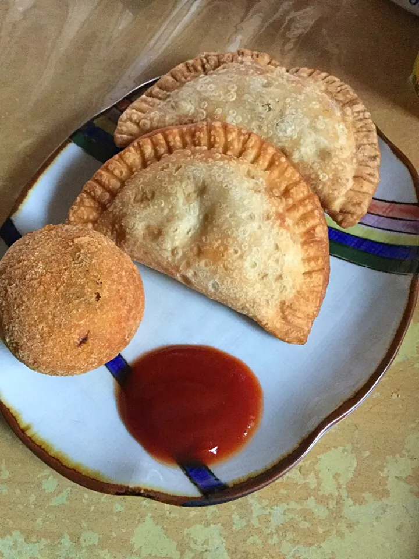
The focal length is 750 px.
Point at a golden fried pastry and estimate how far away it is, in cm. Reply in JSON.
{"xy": [275, 117], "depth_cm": 34.2}
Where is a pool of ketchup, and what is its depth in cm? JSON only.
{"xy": [191, 403], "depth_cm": 32.0}
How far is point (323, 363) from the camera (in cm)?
33.0
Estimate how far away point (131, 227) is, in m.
0.331
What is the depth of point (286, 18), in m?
0.416
